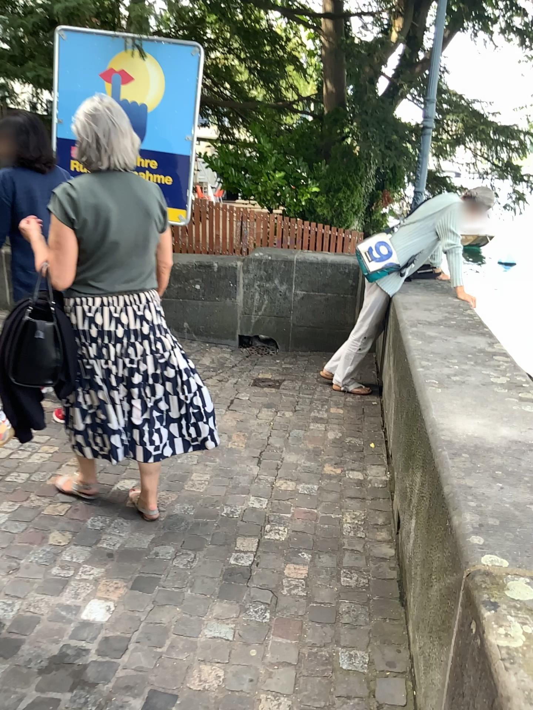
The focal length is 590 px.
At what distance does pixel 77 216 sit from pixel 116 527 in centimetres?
125

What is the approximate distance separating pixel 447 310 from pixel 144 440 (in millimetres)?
1839

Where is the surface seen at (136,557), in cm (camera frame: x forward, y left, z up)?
(224, 49, -80)

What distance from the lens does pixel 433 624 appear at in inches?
71.6

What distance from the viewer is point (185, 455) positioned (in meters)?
3.01

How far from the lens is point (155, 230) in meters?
2.21

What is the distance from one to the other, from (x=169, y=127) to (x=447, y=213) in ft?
6.64

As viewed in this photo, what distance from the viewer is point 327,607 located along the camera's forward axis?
2.03 m

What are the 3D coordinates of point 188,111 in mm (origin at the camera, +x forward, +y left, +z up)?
(4195, 543, 1675)

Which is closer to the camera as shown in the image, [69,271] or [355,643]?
[355,643]

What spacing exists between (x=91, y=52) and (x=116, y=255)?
277 centimetres

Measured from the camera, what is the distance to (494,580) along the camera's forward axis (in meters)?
1.14

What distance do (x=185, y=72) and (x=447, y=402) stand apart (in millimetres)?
3267

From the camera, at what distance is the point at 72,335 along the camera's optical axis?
7.02 ft

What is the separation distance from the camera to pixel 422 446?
2.29 metres

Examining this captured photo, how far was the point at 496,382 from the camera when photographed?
7.27ft

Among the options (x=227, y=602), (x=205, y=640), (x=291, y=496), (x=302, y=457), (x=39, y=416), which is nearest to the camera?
(x=205, y=640)

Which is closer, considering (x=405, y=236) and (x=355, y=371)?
(x=405, y=236)

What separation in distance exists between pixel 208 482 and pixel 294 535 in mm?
569

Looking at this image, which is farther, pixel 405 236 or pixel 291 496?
pixel 405 236

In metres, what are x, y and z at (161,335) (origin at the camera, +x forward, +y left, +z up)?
(2.35, 0.41, 0.05)

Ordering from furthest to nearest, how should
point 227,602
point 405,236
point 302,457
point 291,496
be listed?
point 405,236 → point 302,457 → point 291,496 → point 227,602

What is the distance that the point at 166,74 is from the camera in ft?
13.8
